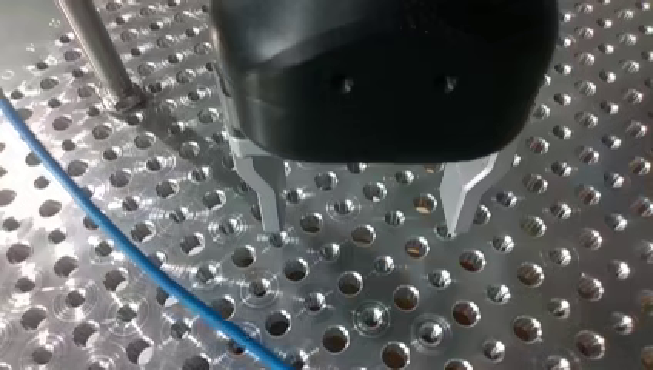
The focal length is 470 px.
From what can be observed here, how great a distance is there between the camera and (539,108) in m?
0.21

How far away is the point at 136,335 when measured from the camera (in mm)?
156

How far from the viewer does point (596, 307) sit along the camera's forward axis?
15.9 centimetres

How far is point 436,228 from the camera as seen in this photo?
0.18m

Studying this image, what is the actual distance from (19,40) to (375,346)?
0.757ft

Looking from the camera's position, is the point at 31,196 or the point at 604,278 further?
the point at 31,196

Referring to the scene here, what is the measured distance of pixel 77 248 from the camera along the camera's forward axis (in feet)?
0.57

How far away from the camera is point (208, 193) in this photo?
18.6 cm

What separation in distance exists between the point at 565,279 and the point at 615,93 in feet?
0.33

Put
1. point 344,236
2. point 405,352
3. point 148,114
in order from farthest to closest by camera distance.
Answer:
point 148,114, point 344,236, point 405,352

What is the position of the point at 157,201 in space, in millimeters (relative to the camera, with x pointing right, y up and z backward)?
(-68, -1, -184)

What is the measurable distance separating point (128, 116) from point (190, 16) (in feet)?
0.23

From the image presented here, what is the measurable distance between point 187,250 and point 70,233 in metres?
0.04

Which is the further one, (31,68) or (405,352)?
(31,68)

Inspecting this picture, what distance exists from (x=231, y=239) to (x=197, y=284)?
0.02 metres

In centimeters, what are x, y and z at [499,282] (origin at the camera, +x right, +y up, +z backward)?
(5.9, -2.9, -16.4)

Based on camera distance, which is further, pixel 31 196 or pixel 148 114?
pixel 148 114

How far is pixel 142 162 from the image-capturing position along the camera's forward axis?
195 millimetres

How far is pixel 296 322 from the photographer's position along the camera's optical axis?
0.16m

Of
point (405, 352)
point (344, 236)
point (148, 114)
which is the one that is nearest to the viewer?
point (405, 352)

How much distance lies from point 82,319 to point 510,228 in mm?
155

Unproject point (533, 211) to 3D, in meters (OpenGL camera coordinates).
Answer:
(0.077, -0.005, -0.179)

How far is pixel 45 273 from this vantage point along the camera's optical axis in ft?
0.55
